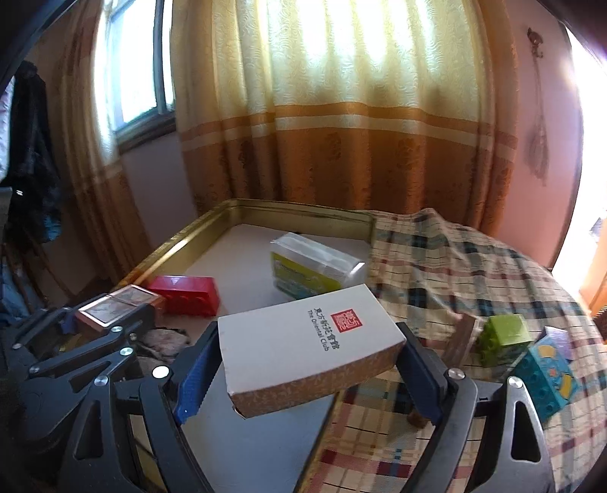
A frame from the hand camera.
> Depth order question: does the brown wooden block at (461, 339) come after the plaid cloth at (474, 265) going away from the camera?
No.
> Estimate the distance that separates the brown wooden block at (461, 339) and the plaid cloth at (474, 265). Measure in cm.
I get 14.1 cm.
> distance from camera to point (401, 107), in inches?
Roughly 16.7 in from the viewpoint.
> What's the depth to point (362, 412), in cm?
12.9 cm.
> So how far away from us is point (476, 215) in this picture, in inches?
It's 18.5 in away.
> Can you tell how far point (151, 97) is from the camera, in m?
It's about 0.686 m away.
